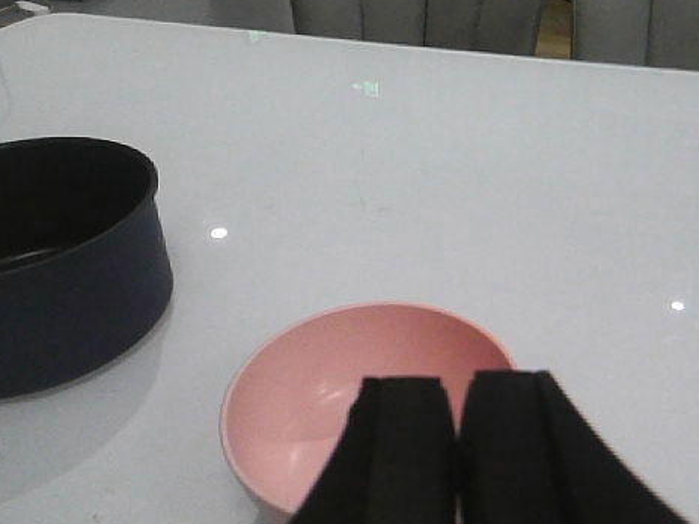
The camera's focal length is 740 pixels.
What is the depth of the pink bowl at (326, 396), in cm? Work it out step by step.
Real size ~ 13.6 cm
Opposite edges: (224, 456), (473, 323)
Apparent size = sqrt((473 - 224)**2 + (456 - 323)**2) = 282 px
Depth = focal length * real size / apparent size = 740 * 13.6 / 282 = 35.7 cm
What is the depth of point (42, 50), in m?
0.923
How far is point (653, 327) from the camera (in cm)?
46.2
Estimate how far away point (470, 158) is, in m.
0.662
